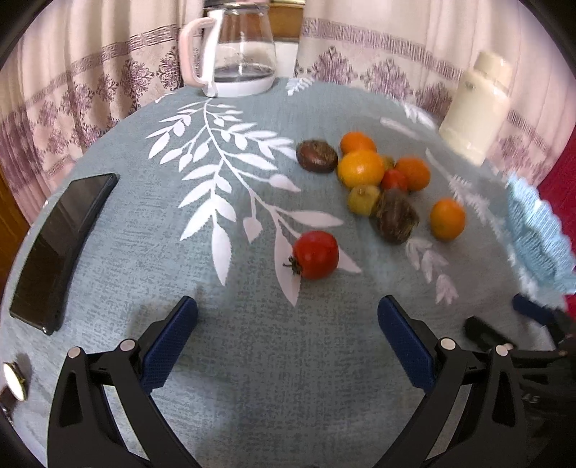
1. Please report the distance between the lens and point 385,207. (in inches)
5.7
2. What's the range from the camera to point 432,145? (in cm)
29.4
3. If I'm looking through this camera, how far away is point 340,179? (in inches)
7.5
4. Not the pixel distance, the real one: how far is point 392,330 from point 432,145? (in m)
0.348
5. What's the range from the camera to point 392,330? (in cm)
9.0
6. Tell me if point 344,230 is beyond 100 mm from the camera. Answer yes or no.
Yes
